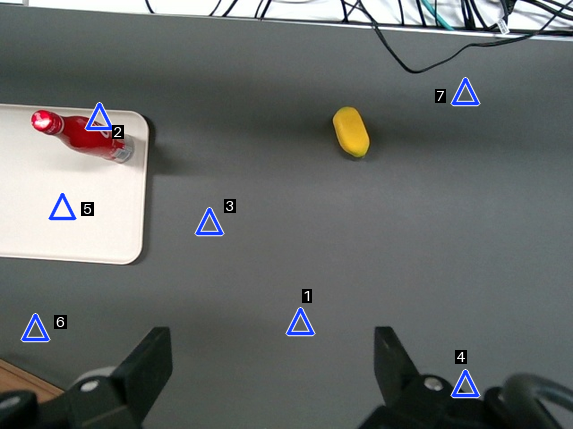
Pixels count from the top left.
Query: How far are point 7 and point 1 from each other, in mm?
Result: 498mm
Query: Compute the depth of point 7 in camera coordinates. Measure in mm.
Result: 601mm
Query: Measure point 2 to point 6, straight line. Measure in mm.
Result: 392mm
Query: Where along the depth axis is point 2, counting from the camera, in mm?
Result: 602mm
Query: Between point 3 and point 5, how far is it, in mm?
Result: 263mm
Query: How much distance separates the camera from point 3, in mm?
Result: 603mm
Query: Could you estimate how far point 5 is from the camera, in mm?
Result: 604mm
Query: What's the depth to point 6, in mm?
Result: 606mm
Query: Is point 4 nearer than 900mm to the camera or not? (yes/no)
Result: Yes
